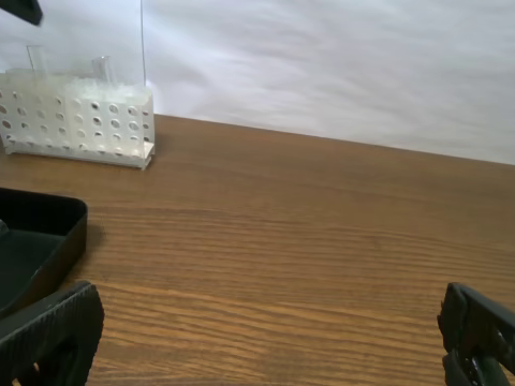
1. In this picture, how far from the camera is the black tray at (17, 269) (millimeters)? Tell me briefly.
Relative to the camera, the black tray at (17, 269) sits at a depth of 295 millimeters.
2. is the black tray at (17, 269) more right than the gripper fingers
No.
